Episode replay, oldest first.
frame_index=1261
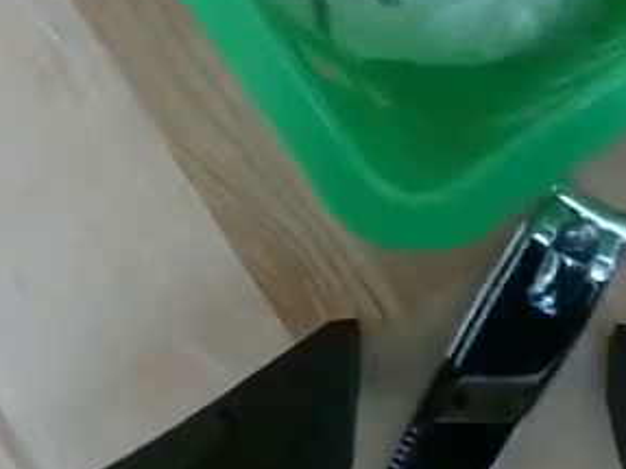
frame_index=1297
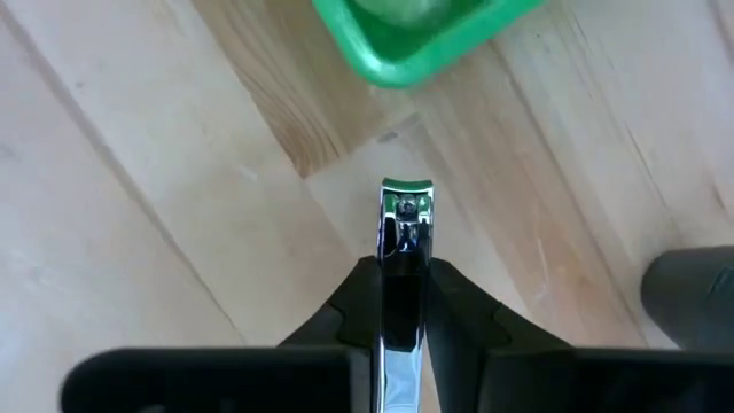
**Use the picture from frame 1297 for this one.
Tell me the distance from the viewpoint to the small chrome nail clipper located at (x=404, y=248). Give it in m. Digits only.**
0.098

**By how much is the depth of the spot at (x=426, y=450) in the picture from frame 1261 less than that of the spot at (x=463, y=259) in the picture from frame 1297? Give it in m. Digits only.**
0.030

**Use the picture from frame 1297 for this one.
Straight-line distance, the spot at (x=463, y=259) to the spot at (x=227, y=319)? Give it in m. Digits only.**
0.082

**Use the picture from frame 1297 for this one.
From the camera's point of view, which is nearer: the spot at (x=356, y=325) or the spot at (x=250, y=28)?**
spot at (x=356, y=325)

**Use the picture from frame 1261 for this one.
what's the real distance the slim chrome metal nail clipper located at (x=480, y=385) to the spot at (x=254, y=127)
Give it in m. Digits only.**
0.049

